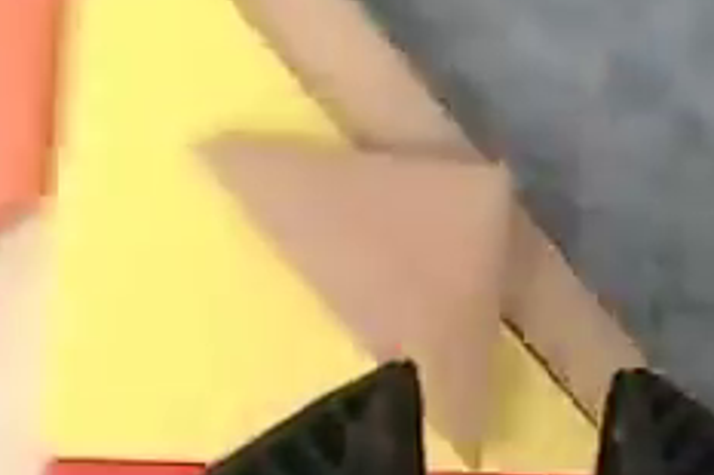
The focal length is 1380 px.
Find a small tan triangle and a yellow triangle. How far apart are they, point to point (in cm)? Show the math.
Small tan triangle: pixel (399, 243), depth ≈ 16.3 cm
Yellow triangle: pixel (188, 335), depth ≈ 16.2 cm
Offset in the image plane ≈ 2.7 cm
Depth offset = 16.3 - 16.2 = 0.1 cm
Total distance = sqrt(offset in the image plane^2 + depth offset^2) = sqrt(2.7^2 + 0.1^2) = 2.7 cm
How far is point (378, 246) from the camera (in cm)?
16.3
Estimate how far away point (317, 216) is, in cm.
16.1
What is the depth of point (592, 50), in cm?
17.9
